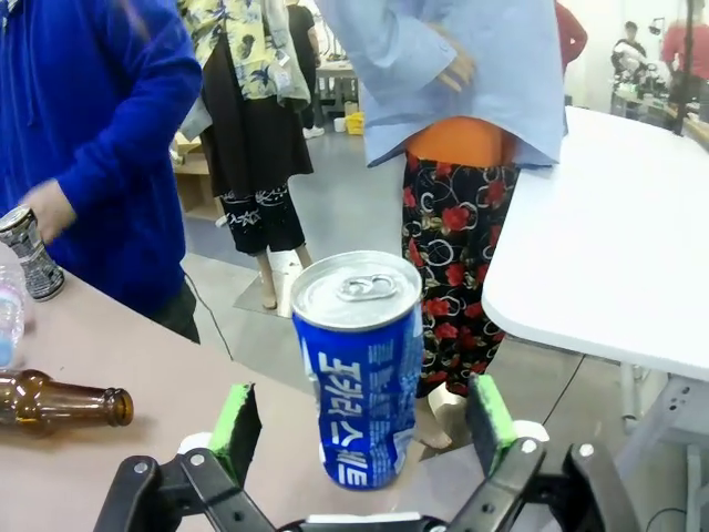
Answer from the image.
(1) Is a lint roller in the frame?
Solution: No.
(2) Let me know the depth of pixel (x=254, y=93). [millimetres] Digits only.
Solution: 1281
